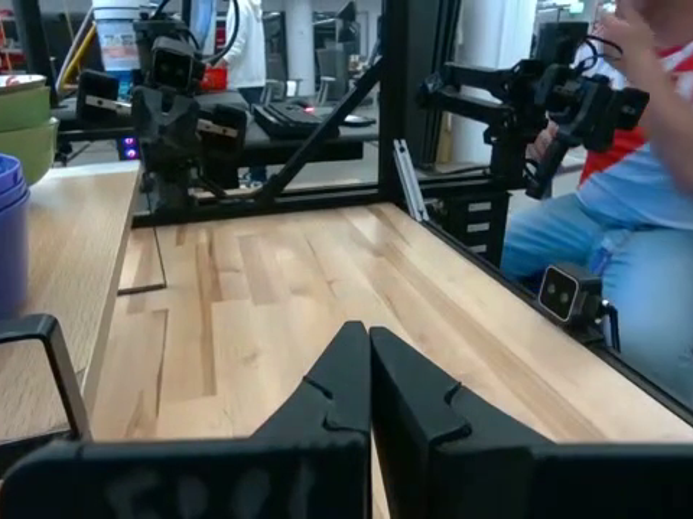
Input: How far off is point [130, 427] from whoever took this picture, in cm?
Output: 28.9 cm.
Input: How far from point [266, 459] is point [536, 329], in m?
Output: approx 0.365 m
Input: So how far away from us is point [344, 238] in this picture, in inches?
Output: It's roughly 20.2 in from the lens.
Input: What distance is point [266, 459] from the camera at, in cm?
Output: The camera is 3.5 cm from point [266, 459].
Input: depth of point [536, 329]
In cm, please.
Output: About 36.5 cm.
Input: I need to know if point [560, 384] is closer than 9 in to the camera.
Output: no
